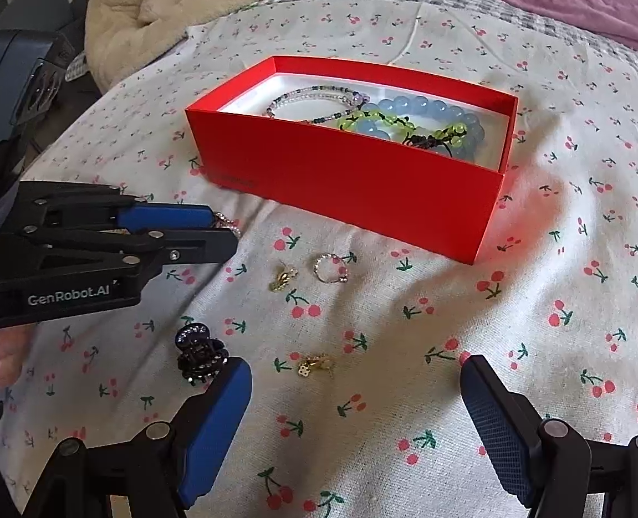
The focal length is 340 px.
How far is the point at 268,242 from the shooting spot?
18.5 centimetres

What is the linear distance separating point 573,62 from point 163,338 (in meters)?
0.446

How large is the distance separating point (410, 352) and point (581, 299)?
0.304ft

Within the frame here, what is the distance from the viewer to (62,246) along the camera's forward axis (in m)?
0.108

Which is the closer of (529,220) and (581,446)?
(581,446)

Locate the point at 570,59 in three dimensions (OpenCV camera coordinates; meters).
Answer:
(0.267, -0.228, 0.252)

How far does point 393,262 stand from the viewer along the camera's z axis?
6.42 inches

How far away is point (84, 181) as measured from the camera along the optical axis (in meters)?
0.256

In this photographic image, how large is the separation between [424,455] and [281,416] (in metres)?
0.061

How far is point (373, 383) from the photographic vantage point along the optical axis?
12.9cm

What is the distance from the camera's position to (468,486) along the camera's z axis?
9.3cm

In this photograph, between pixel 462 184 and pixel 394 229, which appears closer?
pixel 462 184

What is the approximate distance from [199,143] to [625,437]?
0.899ft

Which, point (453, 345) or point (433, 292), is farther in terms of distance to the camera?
point (433, 292)

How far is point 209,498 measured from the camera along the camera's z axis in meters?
0.109

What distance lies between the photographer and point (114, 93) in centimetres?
44.0

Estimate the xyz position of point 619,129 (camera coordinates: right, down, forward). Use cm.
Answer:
(25.4, -11.7, 19.2)
